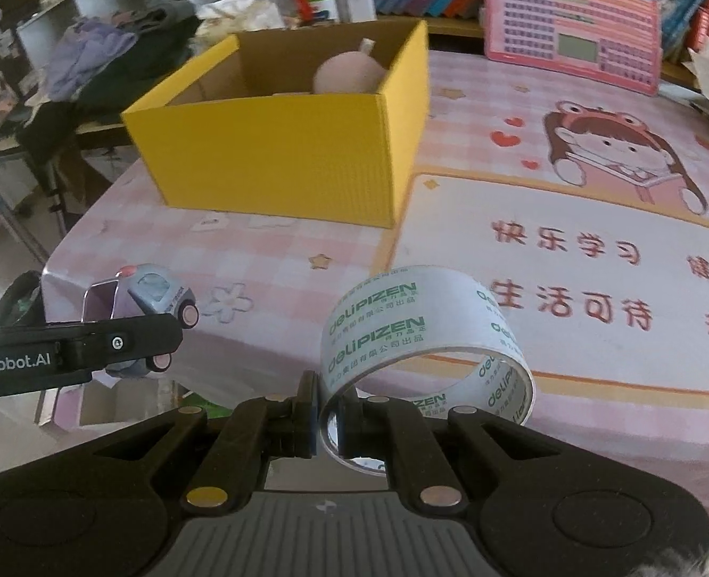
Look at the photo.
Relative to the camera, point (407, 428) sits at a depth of 3 in.
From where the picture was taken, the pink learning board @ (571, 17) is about 18 in away.
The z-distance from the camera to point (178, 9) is 22 in.
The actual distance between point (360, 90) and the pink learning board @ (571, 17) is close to 17 in.
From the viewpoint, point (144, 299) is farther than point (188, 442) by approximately 4 in.
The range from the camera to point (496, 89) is 19 in.
